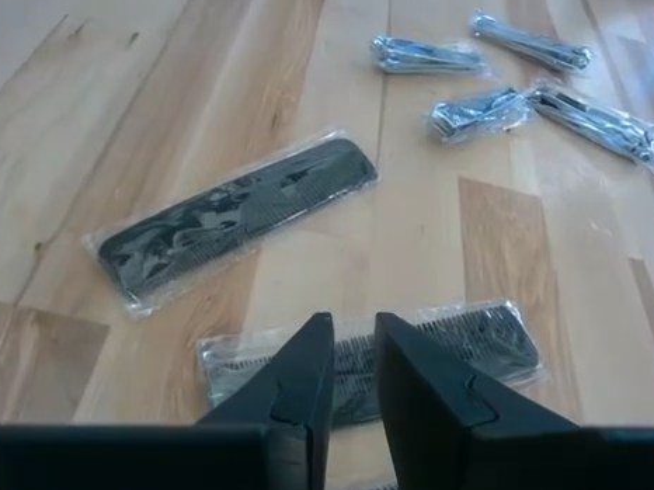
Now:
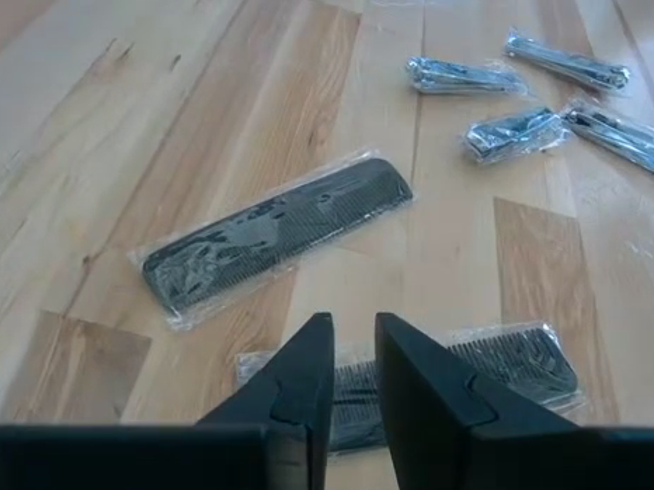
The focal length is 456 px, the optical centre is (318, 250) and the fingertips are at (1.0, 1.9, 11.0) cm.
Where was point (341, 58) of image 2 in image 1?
[305, 37]
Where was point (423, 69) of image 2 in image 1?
[388, 48]
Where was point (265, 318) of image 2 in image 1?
[228, 301]
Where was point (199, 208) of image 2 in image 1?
[159, 191]
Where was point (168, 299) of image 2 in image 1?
[126, 284]
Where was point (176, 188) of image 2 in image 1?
[134, 171]
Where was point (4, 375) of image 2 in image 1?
out of view
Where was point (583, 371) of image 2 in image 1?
[544, 346]
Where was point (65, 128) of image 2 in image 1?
[13, 109]
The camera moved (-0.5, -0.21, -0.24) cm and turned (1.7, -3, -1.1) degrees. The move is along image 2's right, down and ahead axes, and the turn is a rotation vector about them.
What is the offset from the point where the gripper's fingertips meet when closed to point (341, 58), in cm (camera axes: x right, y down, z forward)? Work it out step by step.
In image 1: (305, 37)
Lens distortion: small
Without the rotation = (305, 37) rotated by (-1.7, 3, 1.1) degrees = (333, 53)
Disparity in x = 333 - 341 = -8 px, too small to triangulate
Depth: about 27.9 cm
Right of the camera = (x - centre x) * depth / focal length = (341 - 318) * 27.9 / 456 = 1.4 cm
Down from the camera = (y - centre y) * depth / focal length = (58 - 250) * 27.9 / 456 = -11.7 cm
Offset = (right, down, depth) - fingertips = (1.4, -11.7, 27.9) - (1.0, 1.9, 11.0) = (0.4, -13.6, 16.9) cm
Between the fingers? no
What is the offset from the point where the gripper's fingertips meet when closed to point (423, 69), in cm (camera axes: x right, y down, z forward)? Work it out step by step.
In image 1: (388, 48)
Lens distortion: small
Without the rotation = (388, 48) rotated by (-1.7, 3, 1.1) degrees = (415, 64)
Disparity in x = 415 - 423 = -8 px, too small to triangulate
Depth: about 26.4 cm
Right of the camera = (x - centre x) * depth / focal length = (423 - 318) * 26.4 / 456 = 6.1 cm
Down from the camera = (y - centre y) * depth / focal length = (69 - 250) * 26.4 / 456 = -10.5 cm
Offset = (right, down, depth) - fingertips = (6.1, -10.5, 26.4) - (1.0, 1.9, 11.0) = (5.1, -12.4, 15.4) cm
Between the fingers? no
